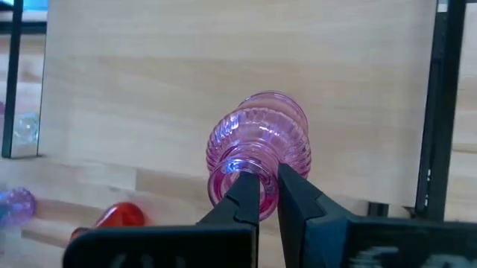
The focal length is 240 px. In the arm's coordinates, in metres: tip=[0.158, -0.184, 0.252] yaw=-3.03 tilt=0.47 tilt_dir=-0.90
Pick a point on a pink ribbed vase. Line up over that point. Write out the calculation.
Pink ribbed vase: pixel (257, 145)
Spot straight below the gripper: (267, 175)
Offset right in the picture: about -0.006 m
Offset up in the picture: about 0.014 m
Picture right, in the arm's axes = (cos(yaw), sin(yaw)) = (cos(-3.03), sin(-3.03)) = (-0.994, -0.111)
Picture up, in the arm's axes = (-sin(yaw), cos(yaw)) = (0.111, -0.994)
Move = offset right * picture right + offset up * picture up = -0.006 * (-0.994, -0.111) + 0.014 * (0.111, -0.994) = (0.008, -0.013) m
Goal = tip + move = (0.158, -0.184) + (0.008, -0.013) = (0.166, -0.197) m
Distance to move = sqrt(0.008^2 + (-0.013)^2) = 0.015 m
Lined up to begin with (within 0.02 m)? 0.015 < 0.02, so yes
